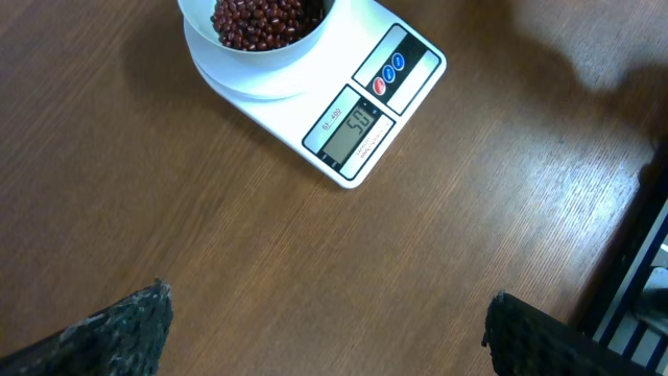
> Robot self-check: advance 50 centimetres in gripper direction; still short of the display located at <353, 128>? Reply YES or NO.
NO.
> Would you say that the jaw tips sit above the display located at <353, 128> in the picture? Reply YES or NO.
NO.
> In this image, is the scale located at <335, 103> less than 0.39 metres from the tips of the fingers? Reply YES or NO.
YES.
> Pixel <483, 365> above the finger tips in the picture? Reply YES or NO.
NO.
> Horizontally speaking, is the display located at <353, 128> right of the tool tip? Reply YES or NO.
YES.
